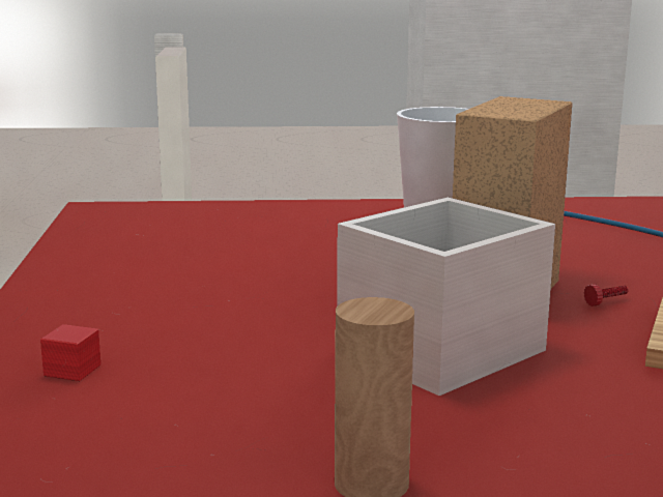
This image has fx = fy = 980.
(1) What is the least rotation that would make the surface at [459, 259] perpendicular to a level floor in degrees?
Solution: around 1 deg
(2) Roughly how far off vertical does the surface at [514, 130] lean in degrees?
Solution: around 0 deg
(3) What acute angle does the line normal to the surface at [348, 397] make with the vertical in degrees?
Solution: around 90 deg
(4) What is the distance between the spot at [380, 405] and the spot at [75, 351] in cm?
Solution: around 20.0 centimetres
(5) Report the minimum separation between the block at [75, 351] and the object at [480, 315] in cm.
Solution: around 13.4 centimetres
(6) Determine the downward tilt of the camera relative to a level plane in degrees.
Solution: around 17 deg
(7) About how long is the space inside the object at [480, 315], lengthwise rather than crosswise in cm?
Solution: around 8.1 centimetres
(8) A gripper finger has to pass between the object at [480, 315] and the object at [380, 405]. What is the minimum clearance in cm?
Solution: around 8.0 centimetres
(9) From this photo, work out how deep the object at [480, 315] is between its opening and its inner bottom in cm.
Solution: around 7.1 centimetres
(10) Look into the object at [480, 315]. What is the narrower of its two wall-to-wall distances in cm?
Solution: around 6.9 centimetres
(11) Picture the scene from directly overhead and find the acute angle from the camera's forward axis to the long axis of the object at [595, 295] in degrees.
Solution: around 66 deg
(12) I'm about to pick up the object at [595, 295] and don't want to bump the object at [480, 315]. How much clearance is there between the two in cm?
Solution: around 8.1 centimetres
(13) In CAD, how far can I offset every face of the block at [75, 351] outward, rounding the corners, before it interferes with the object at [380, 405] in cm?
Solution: around 16.8 centimetres
